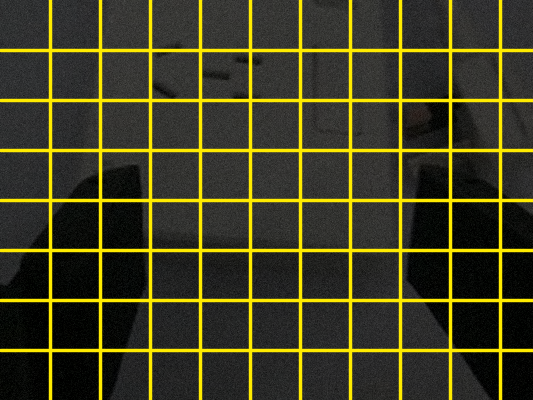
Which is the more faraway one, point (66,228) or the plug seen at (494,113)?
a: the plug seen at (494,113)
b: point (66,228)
a
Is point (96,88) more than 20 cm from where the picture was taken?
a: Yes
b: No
b
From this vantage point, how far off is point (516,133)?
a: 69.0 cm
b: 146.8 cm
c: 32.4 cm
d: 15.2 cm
d
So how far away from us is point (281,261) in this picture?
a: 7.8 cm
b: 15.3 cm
b
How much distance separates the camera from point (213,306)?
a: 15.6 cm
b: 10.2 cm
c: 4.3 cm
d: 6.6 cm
a
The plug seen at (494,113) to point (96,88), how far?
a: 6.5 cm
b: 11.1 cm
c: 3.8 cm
b
